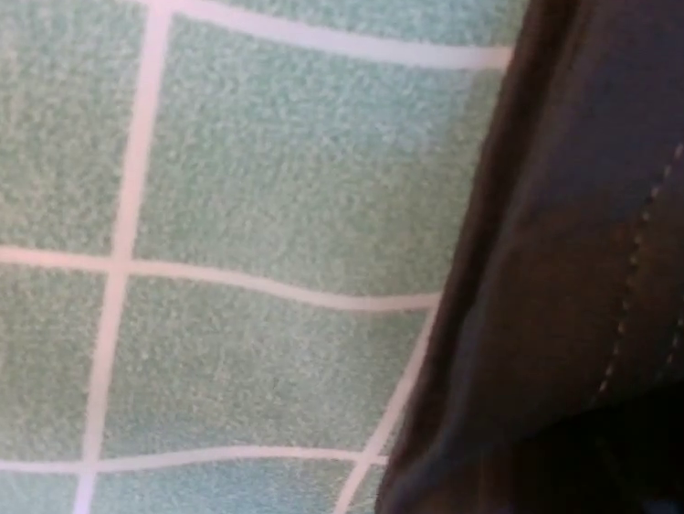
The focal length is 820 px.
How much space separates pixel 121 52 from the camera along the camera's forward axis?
77mm

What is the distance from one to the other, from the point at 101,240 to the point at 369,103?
3.3cm

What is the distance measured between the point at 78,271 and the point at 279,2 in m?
0.04

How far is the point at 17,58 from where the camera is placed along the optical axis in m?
0.08

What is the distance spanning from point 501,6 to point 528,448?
5.5 centimetres

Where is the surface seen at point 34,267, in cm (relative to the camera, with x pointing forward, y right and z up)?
(9.3, -3.5, -0.1)

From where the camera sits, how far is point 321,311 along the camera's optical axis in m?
0.10

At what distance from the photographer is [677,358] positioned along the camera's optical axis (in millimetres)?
97

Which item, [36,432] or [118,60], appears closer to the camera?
[118,60]

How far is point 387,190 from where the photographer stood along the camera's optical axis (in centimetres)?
9.2

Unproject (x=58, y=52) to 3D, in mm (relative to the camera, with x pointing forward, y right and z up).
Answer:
(76, -26, 19)

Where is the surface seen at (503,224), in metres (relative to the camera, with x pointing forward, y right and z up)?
(0.092, 0.018, 0.004)

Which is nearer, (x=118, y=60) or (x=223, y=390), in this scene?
(x=118, y=60)

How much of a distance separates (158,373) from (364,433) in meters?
0.03

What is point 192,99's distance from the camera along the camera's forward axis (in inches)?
3.22

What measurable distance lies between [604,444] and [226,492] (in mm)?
58

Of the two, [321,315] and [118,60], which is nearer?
[118,60]

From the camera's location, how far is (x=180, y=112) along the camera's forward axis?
0.271 ft

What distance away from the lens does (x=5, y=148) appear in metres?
0.08

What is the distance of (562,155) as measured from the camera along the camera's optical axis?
0.280 feet
